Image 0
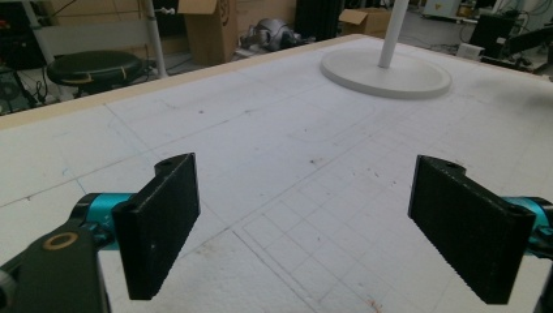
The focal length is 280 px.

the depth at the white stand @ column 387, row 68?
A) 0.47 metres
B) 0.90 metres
A)
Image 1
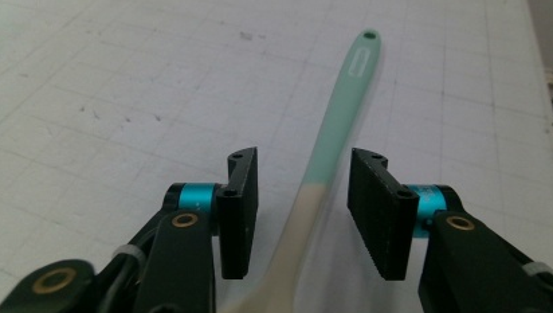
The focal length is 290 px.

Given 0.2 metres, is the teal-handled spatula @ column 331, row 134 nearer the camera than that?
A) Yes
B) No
A)
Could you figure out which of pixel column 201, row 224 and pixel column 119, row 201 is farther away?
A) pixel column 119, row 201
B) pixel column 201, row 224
A)
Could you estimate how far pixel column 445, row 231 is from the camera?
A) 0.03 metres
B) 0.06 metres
B)
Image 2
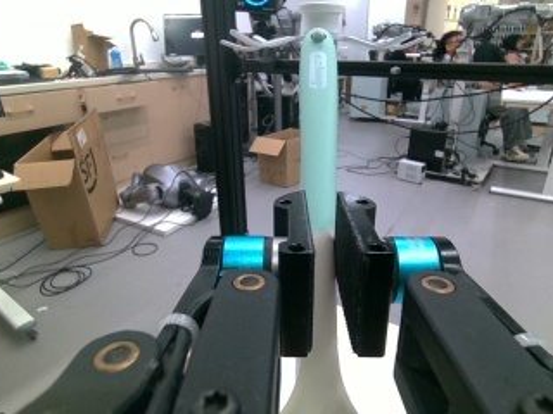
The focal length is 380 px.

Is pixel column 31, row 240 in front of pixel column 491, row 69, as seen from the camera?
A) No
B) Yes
A)
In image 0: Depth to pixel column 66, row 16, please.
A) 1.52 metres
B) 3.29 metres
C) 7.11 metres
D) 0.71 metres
A)
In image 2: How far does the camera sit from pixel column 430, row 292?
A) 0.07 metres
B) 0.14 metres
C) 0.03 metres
A)
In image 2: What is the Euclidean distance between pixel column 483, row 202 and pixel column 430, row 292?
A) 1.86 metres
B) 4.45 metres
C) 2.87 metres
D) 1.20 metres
C)
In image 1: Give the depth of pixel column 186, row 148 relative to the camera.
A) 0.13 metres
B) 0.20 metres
A)
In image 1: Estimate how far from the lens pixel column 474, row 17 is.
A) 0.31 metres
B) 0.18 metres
B)
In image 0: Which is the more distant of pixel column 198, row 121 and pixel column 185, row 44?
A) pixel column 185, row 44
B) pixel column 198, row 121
A)
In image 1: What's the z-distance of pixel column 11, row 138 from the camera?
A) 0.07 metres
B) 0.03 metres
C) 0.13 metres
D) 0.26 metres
C)
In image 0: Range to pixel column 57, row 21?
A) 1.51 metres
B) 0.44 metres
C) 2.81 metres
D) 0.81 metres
A)
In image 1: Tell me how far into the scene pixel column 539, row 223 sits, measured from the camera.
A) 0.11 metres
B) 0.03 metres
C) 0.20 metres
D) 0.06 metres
A)
